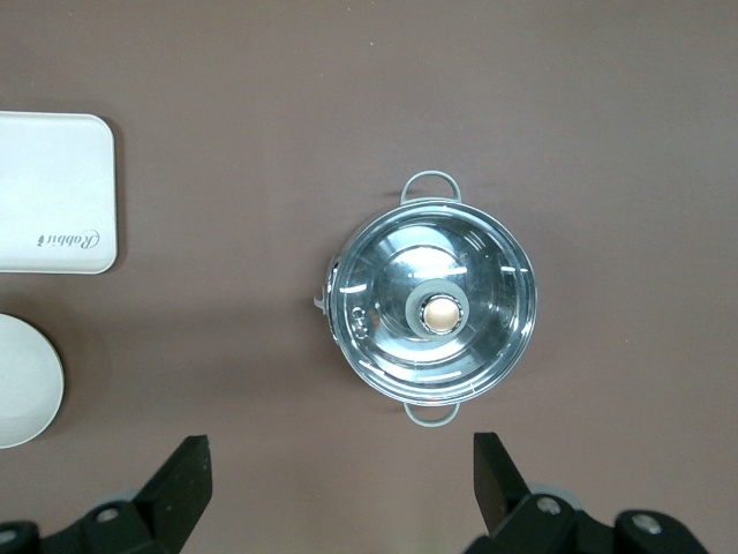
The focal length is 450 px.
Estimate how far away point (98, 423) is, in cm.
66.3
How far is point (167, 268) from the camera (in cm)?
64.0
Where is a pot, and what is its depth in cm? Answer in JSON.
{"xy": [427, 300], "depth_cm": 47.3}
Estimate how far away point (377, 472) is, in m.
0.68
